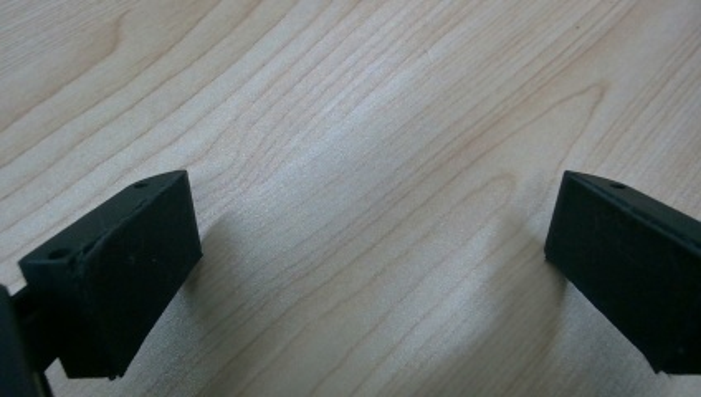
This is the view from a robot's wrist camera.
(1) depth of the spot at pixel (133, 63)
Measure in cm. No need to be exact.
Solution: ~12 cm
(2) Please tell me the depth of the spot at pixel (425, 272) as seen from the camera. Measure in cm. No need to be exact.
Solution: ~9 cm
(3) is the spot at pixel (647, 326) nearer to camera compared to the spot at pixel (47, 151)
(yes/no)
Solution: Yes
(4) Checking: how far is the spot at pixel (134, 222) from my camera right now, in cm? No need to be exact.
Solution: ~6 cm
